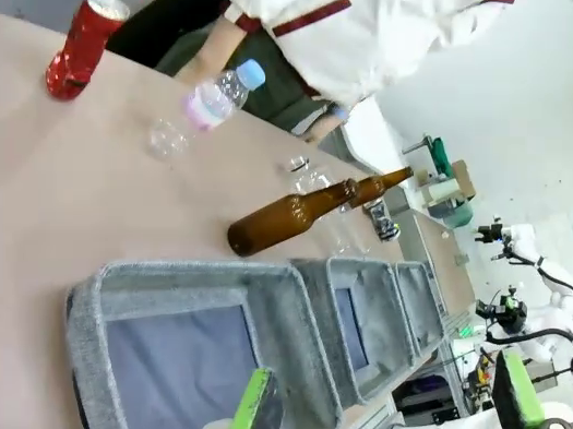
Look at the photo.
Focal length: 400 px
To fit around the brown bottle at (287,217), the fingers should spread 5.0 centimeters.
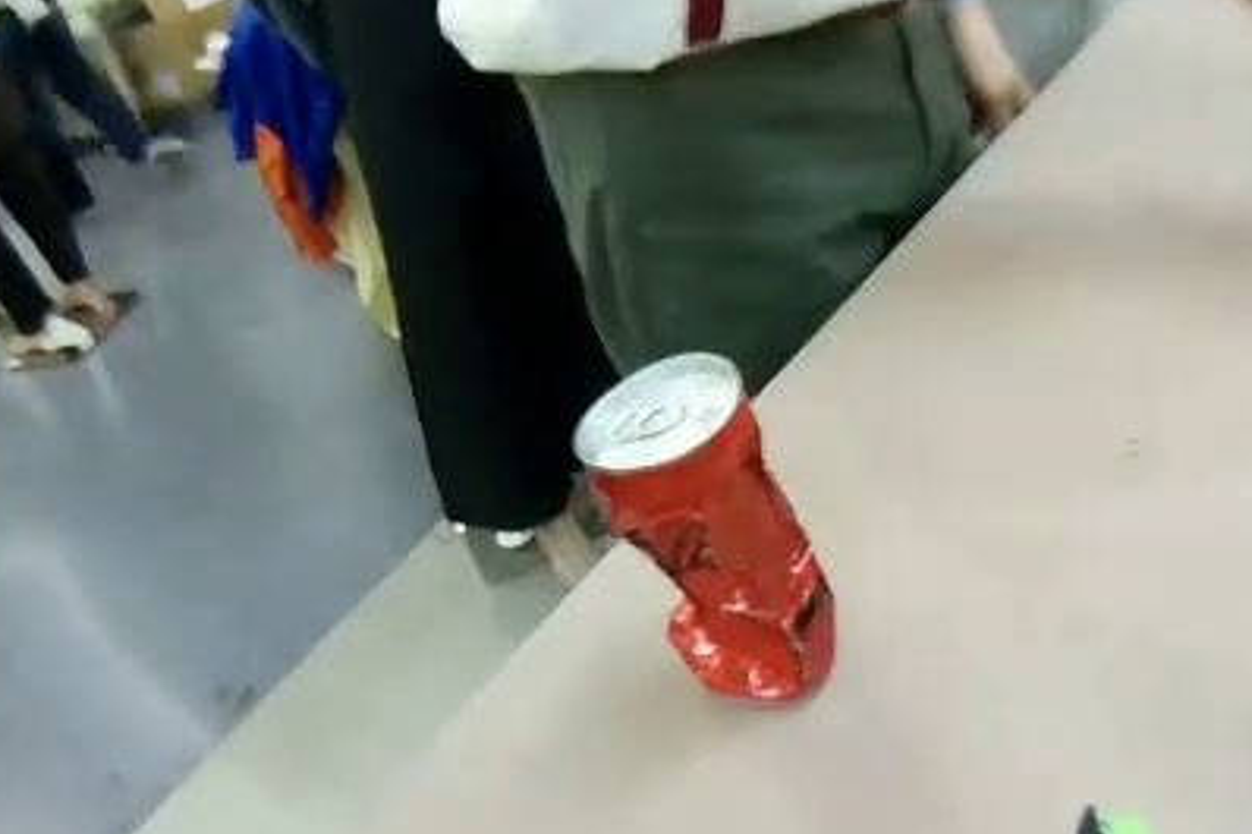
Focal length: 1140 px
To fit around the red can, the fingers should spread 4.8 centimeters.
